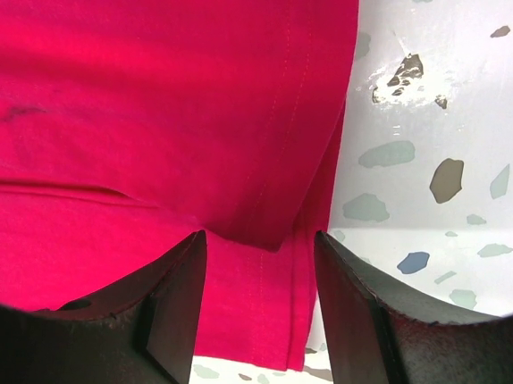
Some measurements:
> Give the along-axis distance from the fingertip plane to the red cloth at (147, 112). In cm, please. Tell me briefly.
That'd be 2.9 centimetres.
> Left or right of the claw is the red cloth? Tell me briefly.
Left.
